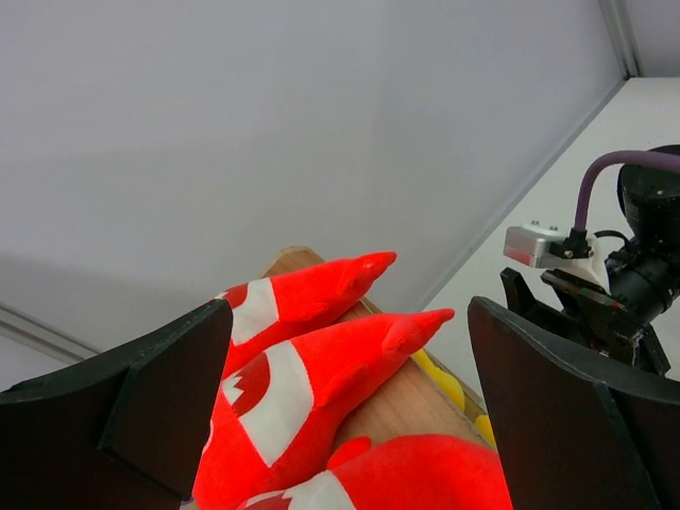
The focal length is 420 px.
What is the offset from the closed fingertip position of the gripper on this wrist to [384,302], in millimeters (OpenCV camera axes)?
(84, 83, 768)

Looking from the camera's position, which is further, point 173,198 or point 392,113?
point 392,113

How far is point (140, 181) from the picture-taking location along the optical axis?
63.2cm

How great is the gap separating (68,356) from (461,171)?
802 mm

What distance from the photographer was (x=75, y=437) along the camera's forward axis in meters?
0.07

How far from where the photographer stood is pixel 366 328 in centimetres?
31.7

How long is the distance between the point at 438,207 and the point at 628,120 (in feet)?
1.49

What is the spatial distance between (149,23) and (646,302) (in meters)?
0.67

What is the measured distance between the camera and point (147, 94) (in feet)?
1.96

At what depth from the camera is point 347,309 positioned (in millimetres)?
411

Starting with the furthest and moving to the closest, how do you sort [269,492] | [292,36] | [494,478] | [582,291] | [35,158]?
[292,36], [35,158], [582,291], [269,492], [494,478]

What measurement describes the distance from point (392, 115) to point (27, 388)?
767 millimetres

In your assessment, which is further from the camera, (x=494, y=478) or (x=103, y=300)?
(x=103, y=300)

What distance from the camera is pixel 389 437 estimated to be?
301 mm

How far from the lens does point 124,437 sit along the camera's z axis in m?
0.08

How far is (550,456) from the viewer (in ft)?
0.29

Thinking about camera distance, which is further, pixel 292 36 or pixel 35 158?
pixel 292 36

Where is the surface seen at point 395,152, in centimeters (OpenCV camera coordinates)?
(9.7, -19.9, 80.1)

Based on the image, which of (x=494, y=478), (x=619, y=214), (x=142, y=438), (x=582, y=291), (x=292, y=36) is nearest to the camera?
(x=142, y=438)

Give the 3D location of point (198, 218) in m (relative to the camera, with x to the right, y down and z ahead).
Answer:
(-0.245, -0.062, 0.688)

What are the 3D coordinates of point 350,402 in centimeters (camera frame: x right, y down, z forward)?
(0.3, 10.7, 30.3)

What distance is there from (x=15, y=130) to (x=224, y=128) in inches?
10.79

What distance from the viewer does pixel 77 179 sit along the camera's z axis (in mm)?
596

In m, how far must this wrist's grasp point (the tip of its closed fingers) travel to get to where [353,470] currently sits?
0.12

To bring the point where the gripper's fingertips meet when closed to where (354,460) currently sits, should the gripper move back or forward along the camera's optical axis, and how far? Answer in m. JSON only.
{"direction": "forward", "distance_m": 0.083}

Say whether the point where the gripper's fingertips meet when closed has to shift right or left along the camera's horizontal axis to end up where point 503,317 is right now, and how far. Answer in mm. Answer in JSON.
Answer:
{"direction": "right", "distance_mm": 45}

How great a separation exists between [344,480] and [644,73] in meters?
1.16
